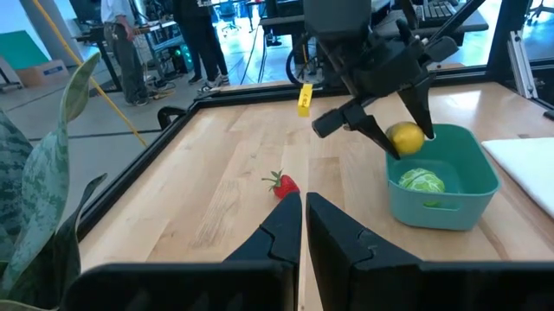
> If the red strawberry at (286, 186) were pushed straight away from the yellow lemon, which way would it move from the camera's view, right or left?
left
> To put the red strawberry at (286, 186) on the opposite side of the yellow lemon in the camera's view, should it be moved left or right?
right
